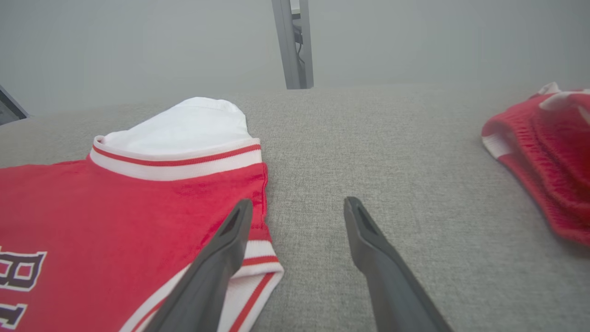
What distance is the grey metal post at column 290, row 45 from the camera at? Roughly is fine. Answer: 0.51 m
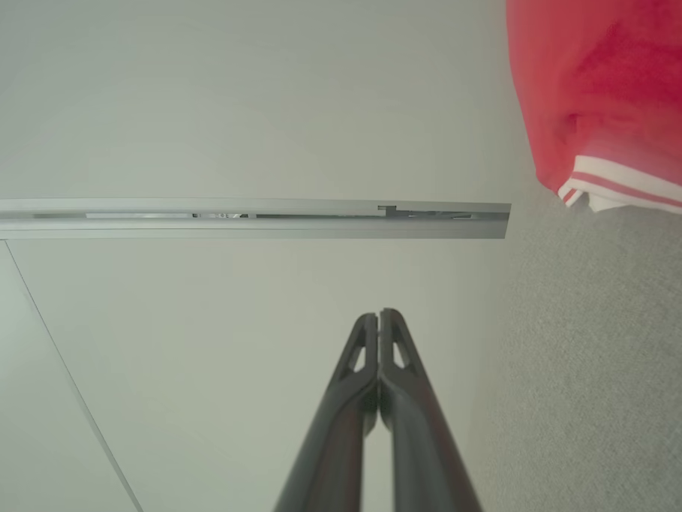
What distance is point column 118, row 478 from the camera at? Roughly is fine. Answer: 1.04 m
